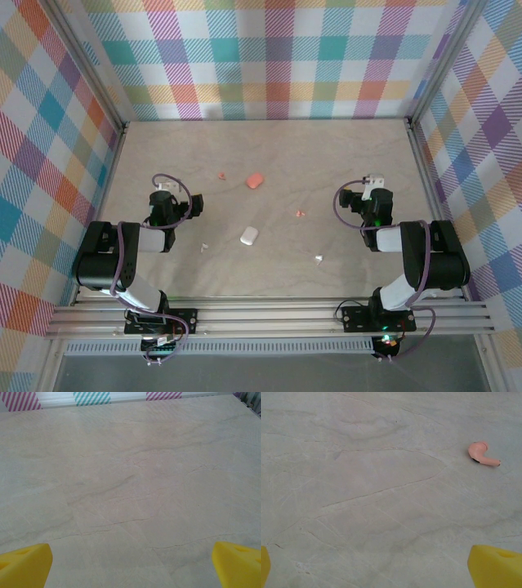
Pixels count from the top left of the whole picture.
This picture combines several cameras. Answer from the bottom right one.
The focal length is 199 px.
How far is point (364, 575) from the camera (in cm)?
12.7
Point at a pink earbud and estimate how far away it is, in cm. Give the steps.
Position in the image: (477, 451)
Edges: (473, 443), (490, 466)
Size in pixels = √((490 - 473)² + (466 - 443)²) = 29 px
True size ≈ 2.7 cm
Distance = focal length · true size / size in pixels = 199 · 2.7 / 29 = 18.5 cm
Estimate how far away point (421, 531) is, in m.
0.147
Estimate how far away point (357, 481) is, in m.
0.167
